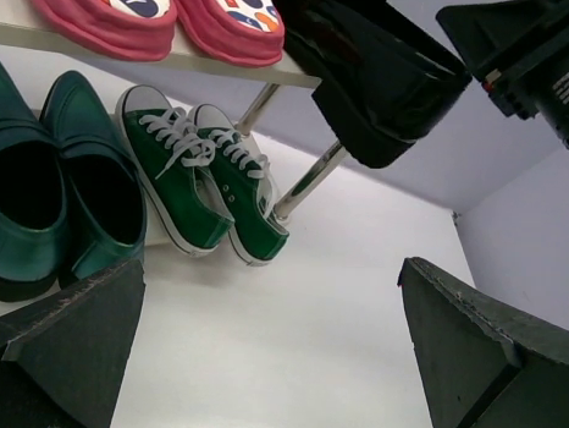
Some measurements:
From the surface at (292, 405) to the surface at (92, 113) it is 44.4 cm.
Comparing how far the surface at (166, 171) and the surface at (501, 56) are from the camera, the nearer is the surface at (501, 56).
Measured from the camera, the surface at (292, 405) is 62.8 cm away.
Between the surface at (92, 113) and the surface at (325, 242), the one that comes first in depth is the surface at (92, 113).
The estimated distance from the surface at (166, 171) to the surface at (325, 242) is 34.9 cm.
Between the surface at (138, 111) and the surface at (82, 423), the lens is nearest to the surface at (82, 423).
